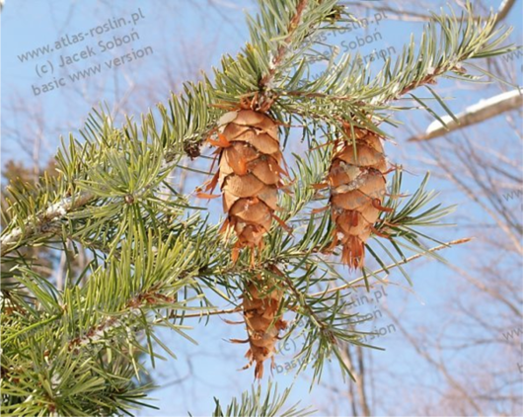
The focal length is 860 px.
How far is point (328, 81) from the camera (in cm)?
31.9
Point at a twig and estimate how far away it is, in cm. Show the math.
Location: (394, 265)
Endpoints: (311, 296), (469, 237)
Apparent size = √((469 - 311)² + (296 - 237)²) = 169 px
Real size ≈ 7.2 cm
Depth = focal length · real size / apparent size = 860 · 7.2 / 169 = 36.6 cm
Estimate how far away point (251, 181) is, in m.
0.30
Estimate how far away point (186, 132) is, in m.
0.34
